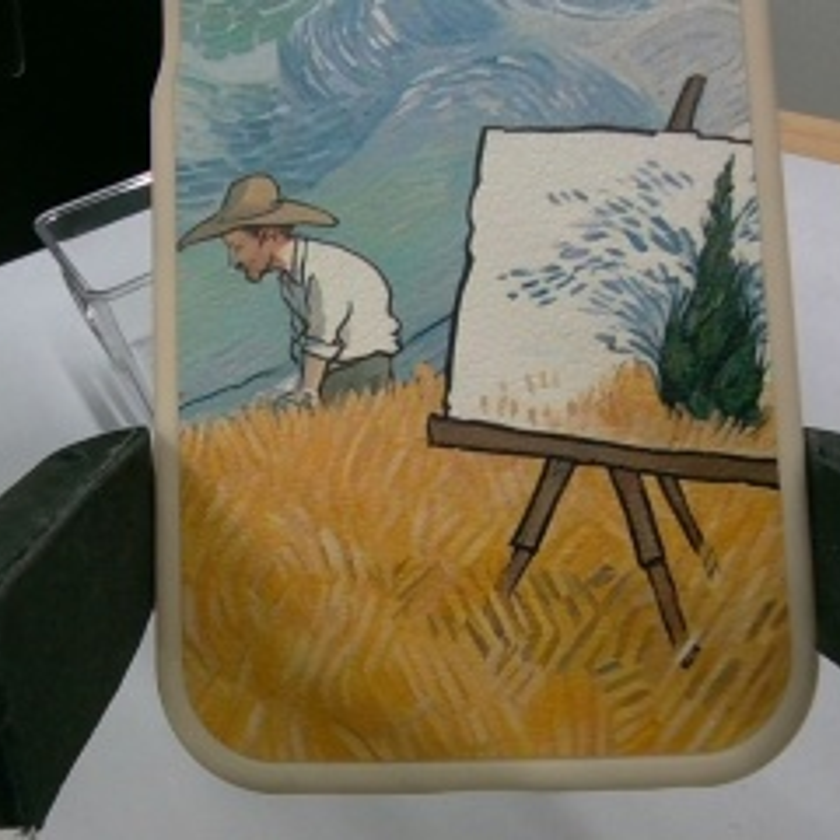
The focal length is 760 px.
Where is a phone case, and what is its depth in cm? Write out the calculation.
Location: (481, 428)
Edges: (155, 395), (796, 395)
Apparent size = 796 - 155 = 641 px
Actual size ≈ 7.5 cm
Depth = focal length * actual size / apparent size = 760 * 7.5 / 641 = 8.9 cm
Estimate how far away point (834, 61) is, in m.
1.35
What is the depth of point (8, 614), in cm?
6.2
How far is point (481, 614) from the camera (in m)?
0.09
